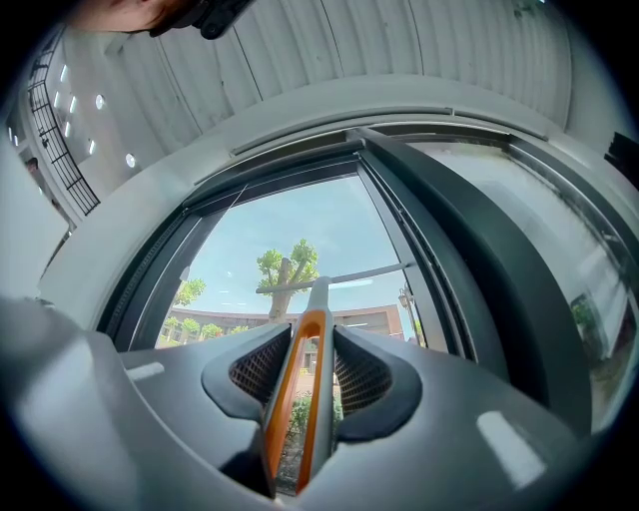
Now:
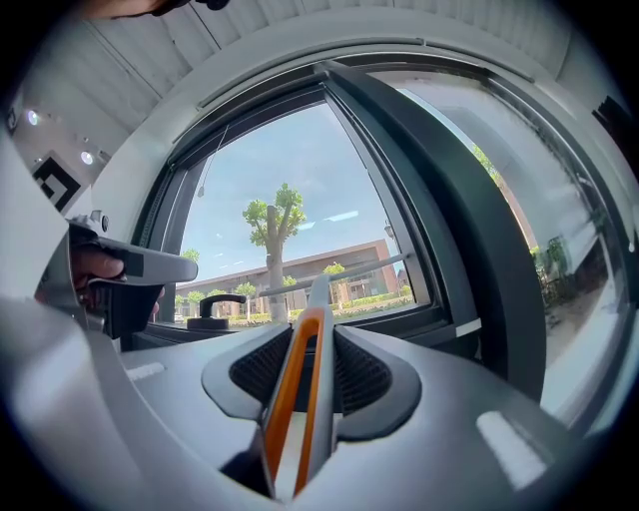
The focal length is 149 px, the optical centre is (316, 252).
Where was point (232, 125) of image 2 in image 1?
[256, 183]
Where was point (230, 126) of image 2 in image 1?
[252, 184]
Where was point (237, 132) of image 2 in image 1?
[259, 192]
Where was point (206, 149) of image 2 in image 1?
[225, 201]
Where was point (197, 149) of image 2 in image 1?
[212, 200]
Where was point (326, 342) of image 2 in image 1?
on the gripper
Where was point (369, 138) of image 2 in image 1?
[434, 263]
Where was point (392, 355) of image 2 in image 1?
on the gripper
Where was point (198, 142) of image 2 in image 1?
[214, 193]
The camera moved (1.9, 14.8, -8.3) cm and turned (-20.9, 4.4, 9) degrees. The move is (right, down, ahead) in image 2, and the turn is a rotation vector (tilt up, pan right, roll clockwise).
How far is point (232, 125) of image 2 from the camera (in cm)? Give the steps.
Same point in image 1: (256, 183)
Lens distortion: too large to triangulate
Depth by eye ≈ 44.3 cm
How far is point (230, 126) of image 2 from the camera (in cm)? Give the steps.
Same point in image 1: (252, 184)
Lens distortion: too large to triangulate
Depth by eye ≈ 44.4 cm
